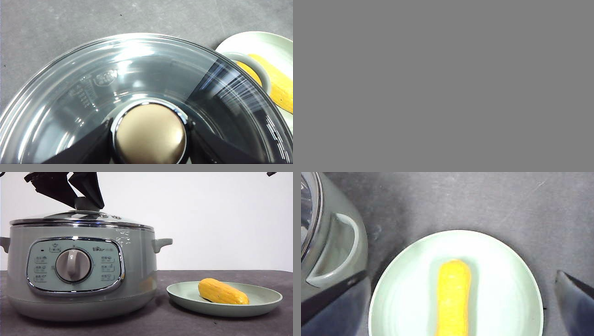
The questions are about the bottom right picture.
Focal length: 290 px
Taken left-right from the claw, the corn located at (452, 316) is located 1.1cm left.
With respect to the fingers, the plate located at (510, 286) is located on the right.
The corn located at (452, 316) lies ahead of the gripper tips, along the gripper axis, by 14.9cm.
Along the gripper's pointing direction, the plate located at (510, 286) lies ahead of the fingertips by 19.4cm.
